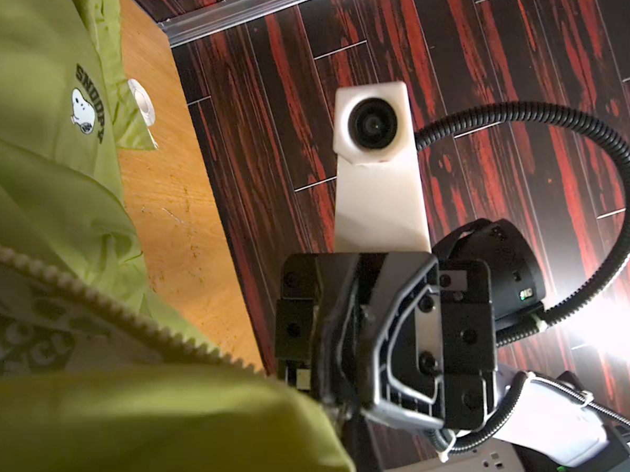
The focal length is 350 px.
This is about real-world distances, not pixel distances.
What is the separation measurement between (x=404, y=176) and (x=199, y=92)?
2.270ft

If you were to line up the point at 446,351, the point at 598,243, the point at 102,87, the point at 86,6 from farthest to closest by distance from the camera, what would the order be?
the point at 598,243, the point at 86,6, the point at 102,87, the point at 446,351

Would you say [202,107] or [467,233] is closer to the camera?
[467,233]

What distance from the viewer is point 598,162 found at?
667mm

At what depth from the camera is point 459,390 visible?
5.85 inches

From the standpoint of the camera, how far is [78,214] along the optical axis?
0.822ft

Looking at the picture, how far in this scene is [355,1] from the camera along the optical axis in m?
0.705

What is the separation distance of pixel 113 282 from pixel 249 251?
1.510 ft

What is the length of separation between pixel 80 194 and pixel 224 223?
49.7 cm

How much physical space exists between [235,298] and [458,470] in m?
0.422

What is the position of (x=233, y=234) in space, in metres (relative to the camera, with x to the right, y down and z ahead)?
(-0.165, -0.002, 0.745)

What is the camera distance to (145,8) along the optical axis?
659mm

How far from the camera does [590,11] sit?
659mm

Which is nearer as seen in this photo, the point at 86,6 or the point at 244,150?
the point at 86,6

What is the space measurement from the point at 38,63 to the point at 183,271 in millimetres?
294

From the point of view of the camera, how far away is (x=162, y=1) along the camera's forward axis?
65.5cm

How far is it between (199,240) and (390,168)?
467mm

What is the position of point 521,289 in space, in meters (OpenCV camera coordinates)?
(0.128, 0.031, 0.213)

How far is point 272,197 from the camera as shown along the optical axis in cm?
73.4

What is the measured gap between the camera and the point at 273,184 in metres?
0.733

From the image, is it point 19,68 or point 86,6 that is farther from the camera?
point 86,6

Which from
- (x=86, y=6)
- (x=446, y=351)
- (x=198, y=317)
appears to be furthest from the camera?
(x=198, y=317)

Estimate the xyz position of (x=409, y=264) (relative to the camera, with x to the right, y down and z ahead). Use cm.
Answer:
(3.8, 1.1, 14.1)
